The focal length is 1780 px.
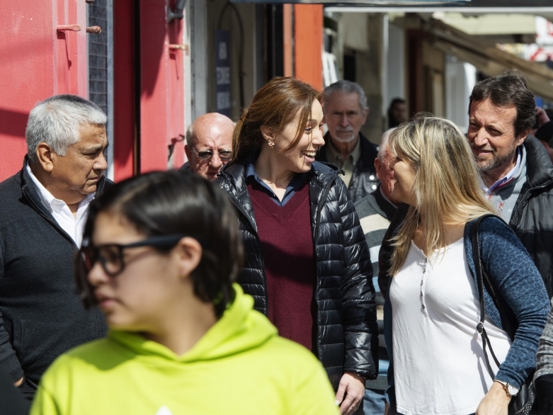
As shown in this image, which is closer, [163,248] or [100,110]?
[163,248]

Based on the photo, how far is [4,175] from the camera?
8.18 metres

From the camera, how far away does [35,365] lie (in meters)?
6.31

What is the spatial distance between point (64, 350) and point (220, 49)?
9.15 m

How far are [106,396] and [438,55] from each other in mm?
44259

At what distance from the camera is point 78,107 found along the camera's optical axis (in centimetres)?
650

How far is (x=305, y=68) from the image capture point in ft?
65.4

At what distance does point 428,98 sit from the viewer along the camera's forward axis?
44.0 m

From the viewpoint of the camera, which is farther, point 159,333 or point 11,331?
point 11,331

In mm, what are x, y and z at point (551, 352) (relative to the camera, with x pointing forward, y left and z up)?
(4995, -773, -408)

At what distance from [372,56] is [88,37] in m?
21.1

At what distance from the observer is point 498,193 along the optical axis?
26.3 feet

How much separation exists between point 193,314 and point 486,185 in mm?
4702

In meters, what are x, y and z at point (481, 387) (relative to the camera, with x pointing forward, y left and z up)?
(6.10, -0.70, -0.62)

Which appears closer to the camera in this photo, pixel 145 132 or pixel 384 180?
pixel 384 180

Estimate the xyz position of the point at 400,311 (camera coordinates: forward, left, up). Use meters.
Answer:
(6.45, -0.45, -0.38)

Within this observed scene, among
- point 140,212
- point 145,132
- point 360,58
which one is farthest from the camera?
point 360,58

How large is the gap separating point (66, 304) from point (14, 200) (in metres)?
0.42

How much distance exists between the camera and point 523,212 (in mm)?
7755

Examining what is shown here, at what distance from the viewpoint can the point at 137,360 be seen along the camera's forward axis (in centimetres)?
351

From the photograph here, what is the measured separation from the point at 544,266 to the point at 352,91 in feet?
17.1

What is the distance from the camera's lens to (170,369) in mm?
3457

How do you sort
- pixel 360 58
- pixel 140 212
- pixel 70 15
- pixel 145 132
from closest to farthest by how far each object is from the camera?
pixel 140 212, pixel 70 15, pixel 145 132, pixel 360 58
